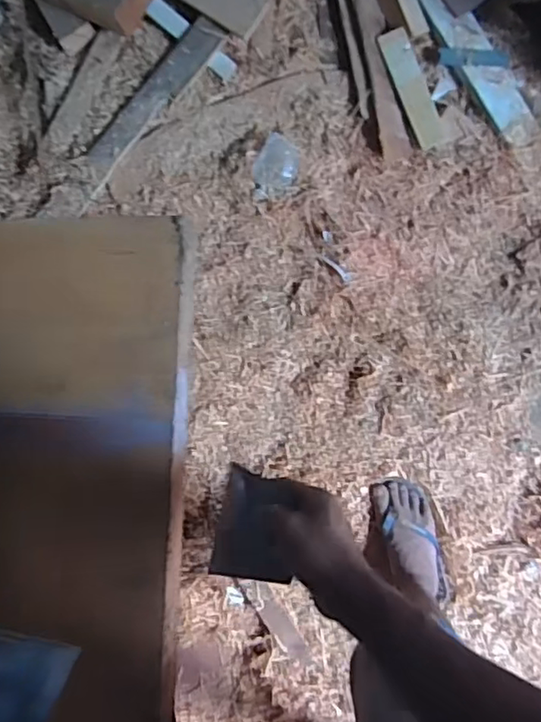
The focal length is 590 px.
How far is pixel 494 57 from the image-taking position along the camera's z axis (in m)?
1.166

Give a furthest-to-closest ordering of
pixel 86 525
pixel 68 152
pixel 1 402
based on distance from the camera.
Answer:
pixel 68 152
pixel 1 402
pixel 86 525

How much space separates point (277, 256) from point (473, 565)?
0.759m

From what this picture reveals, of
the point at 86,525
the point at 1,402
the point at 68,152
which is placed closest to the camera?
the point at 86,525

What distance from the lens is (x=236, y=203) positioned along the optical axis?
1.178 m

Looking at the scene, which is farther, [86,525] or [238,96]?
[238,96]

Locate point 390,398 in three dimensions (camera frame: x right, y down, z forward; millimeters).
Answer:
(247, 76, 1221)

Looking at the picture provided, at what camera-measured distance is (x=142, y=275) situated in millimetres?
599

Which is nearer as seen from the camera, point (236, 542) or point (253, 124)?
point (236, 542)

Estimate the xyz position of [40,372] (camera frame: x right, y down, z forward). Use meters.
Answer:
(-0.238, 0.011, 0.615)

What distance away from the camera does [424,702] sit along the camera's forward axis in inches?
16.70

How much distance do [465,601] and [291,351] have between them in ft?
2.090

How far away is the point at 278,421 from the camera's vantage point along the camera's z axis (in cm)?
124.4

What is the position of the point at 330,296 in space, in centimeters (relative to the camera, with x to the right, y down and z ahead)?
(12.2, -13.1, 119.7)

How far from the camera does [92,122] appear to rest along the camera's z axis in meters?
1.181

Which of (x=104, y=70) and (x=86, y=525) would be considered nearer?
(x=86, y=525)

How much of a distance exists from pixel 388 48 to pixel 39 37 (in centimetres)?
71.6

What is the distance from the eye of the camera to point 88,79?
1184 mm

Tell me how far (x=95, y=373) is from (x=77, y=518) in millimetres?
140

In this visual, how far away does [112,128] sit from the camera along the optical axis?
1171mm

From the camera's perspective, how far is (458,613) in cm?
125.6

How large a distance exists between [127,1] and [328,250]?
2.058 feet

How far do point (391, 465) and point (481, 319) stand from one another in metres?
0.357
